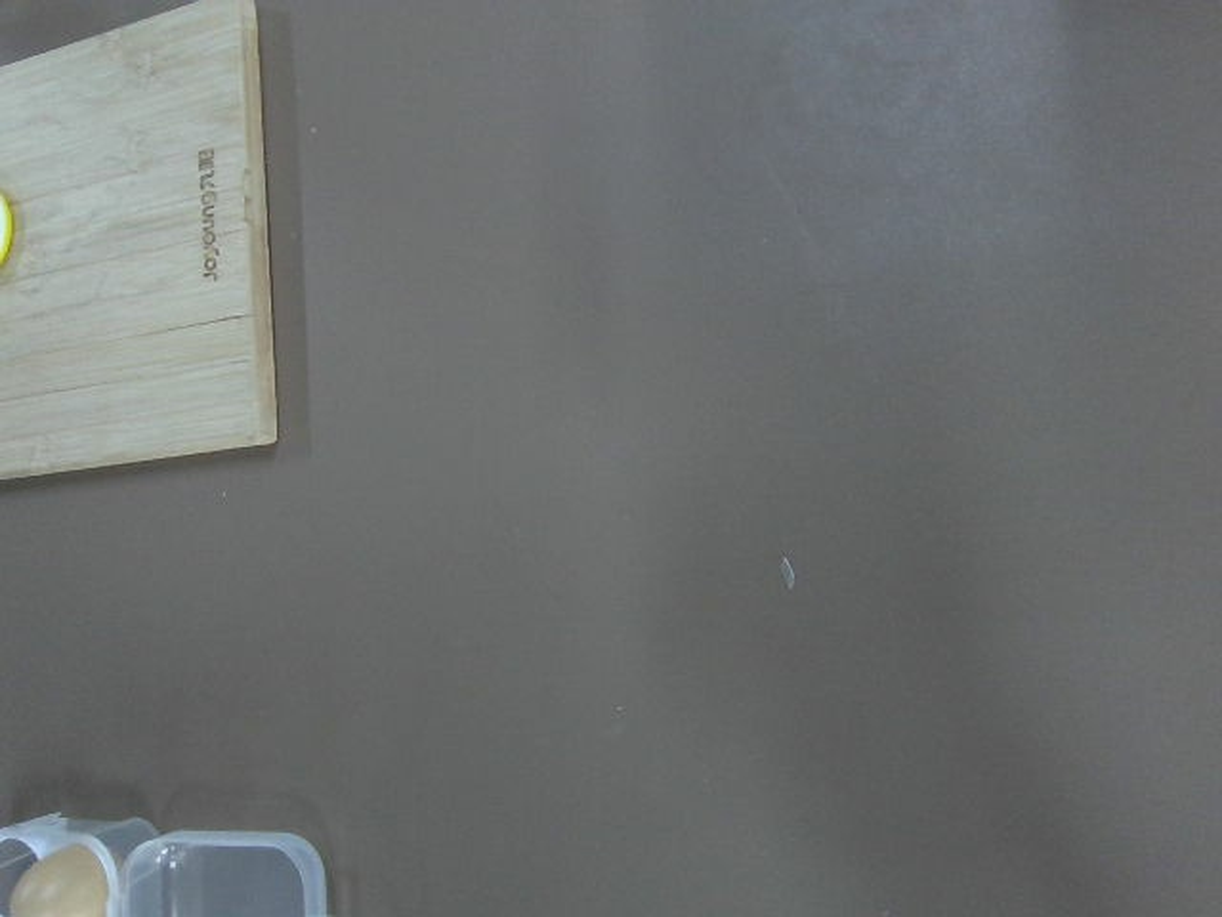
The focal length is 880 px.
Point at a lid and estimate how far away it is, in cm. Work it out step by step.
Pixel: (184, 874)
Edges: (123, 874), (323, 874)
Apparent size = 323 − 123 = 200 px
Physical size ≈ 10.0 cm
Distance from the camera = focal length × physical size ÷ apparent size = 880 × 10.0 ÷ 200 = 44.0 cm
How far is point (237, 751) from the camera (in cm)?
45.1
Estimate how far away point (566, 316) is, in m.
0.41
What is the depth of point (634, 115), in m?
0.41
